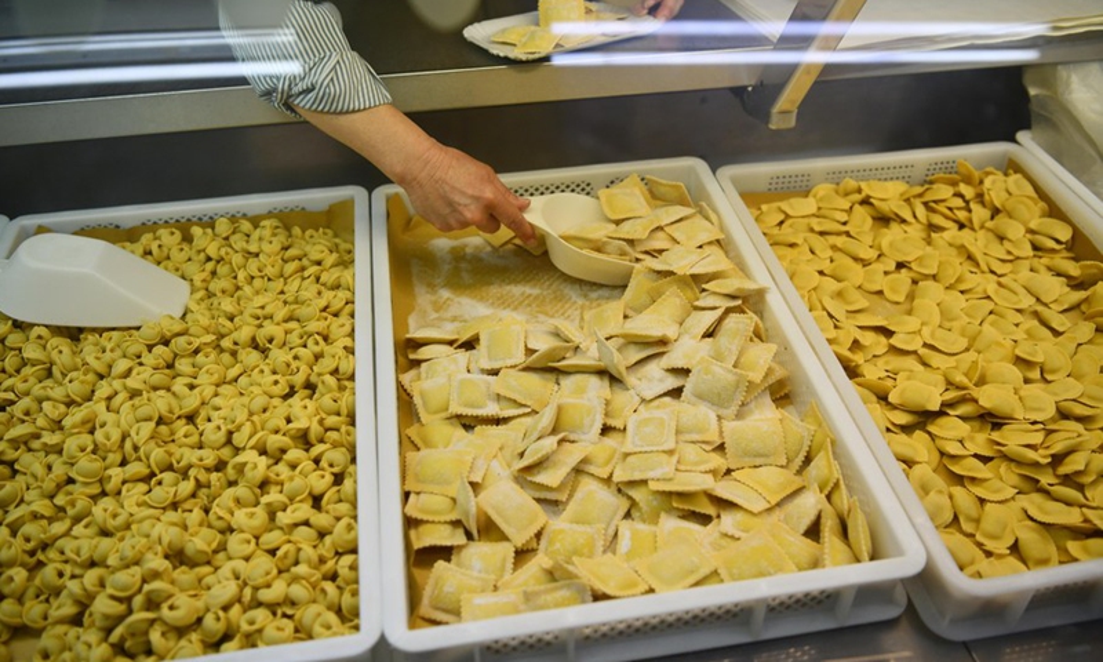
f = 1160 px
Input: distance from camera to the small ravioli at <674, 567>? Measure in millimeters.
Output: 875 millimeters.
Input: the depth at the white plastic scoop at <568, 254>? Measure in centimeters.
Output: 112.6 centimeters.
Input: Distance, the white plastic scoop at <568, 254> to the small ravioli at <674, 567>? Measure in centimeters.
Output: 36.4 centimeters.
